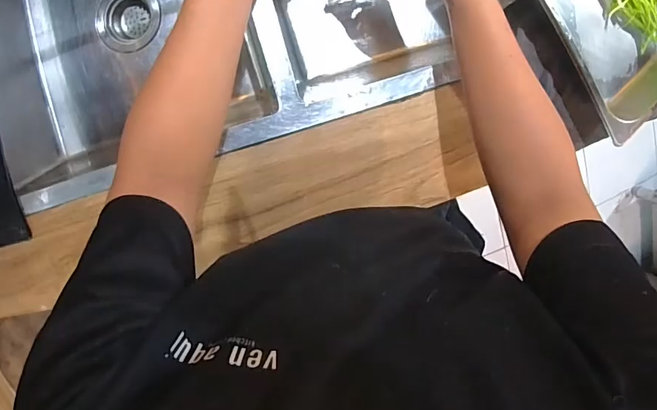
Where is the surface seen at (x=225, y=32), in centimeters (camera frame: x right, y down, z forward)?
(-8.6, -13.9, 35.0)

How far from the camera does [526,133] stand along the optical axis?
0.368m

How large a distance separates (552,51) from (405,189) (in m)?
0.250

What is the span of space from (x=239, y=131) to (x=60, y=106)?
0.370 m

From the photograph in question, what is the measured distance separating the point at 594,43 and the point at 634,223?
4.491ft

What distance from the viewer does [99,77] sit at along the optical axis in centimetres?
62.7

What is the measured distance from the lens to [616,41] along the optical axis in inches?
19.50

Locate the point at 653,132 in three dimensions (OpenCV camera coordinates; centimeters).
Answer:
(128.7, -22.7, 146.8)

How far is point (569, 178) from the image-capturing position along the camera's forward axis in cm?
36.2

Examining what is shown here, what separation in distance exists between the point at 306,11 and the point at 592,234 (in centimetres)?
50.1

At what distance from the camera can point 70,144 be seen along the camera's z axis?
25.72 inches

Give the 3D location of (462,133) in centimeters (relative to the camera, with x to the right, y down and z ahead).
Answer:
(15.6, -8.0, 51.5)

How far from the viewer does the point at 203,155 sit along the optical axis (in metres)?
0.376

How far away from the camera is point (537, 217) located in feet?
1.192

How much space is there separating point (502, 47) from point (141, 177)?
331mm

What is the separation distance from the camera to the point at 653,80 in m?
0.514

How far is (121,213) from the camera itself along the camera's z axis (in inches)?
13.20
